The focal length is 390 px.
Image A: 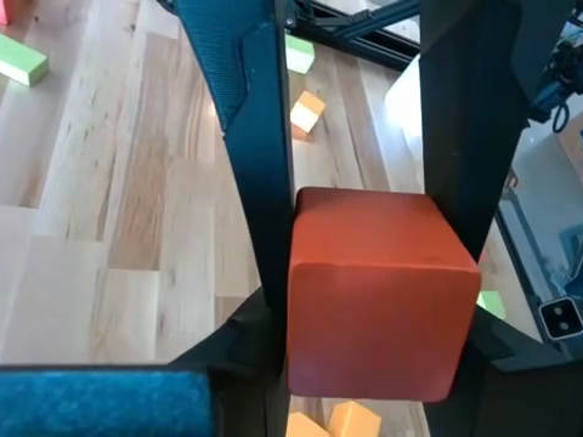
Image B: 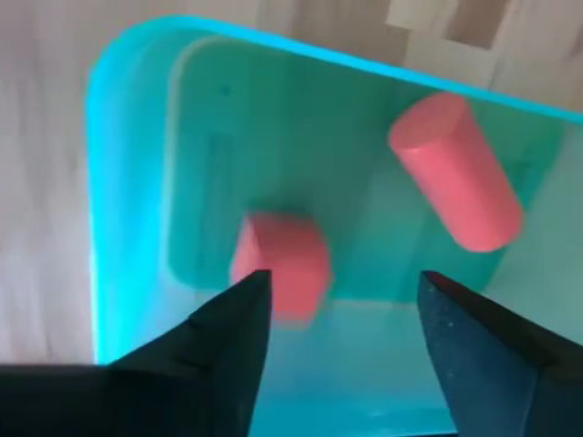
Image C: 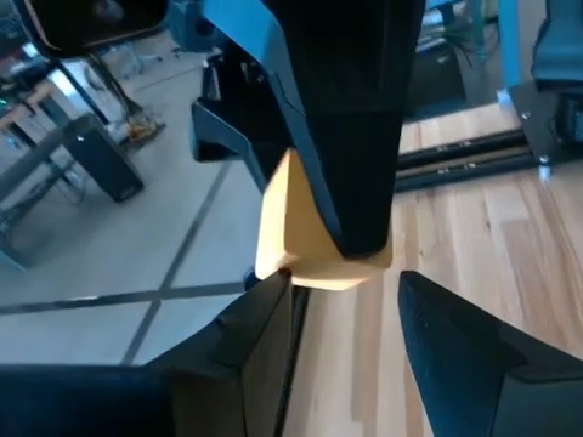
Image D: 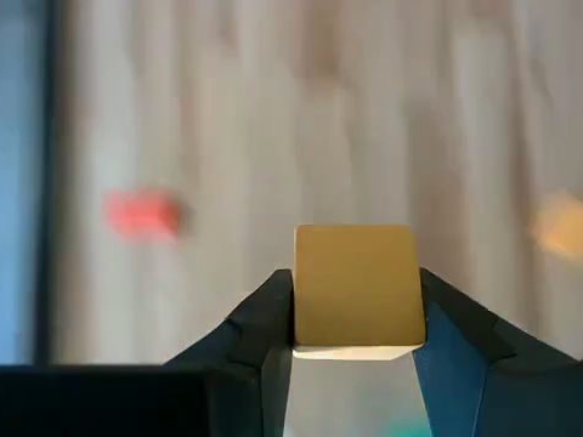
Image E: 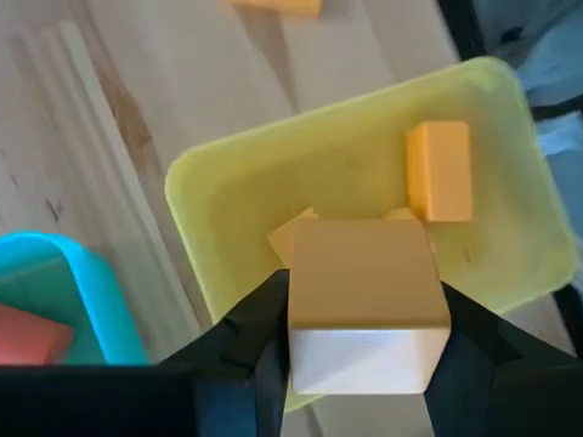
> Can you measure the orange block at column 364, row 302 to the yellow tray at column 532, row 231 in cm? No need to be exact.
20 centimeters.
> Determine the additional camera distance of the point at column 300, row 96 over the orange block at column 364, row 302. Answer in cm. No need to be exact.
18 centimeters.
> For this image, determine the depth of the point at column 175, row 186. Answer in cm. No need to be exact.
18 centimeters.
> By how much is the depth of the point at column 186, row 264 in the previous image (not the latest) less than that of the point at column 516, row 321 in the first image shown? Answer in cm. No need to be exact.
12 centimeters.
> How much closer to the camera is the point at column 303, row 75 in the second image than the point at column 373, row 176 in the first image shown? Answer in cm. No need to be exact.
35 centimeters.
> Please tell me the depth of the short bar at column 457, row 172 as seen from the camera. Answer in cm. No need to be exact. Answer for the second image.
14 centimeters.
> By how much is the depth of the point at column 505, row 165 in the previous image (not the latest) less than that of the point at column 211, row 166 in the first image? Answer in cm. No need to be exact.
12 centimeters.
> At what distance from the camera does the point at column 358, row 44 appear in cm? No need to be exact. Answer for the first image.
61 centimeters.
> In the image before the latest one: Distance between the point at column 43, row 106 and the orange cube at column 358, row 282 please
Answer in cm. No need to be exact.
42 centimeters.
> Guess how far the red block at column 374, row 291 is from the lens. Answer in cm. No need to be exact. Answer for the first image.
6 centimeters.
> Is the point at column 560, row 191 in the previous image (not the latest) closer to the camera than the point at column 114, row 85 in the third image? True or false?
True.
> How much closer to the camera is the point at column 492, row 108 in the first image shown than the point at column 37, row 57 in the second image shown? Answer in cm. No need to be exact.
6 centimeters.
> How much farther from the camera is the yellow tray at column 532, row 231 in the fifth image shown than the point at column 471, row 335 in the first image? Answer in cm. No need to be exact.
16 centimeters.
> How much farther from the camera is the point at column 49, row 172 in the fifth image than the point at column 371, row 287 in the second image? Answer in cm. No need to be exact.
4 centimeters.
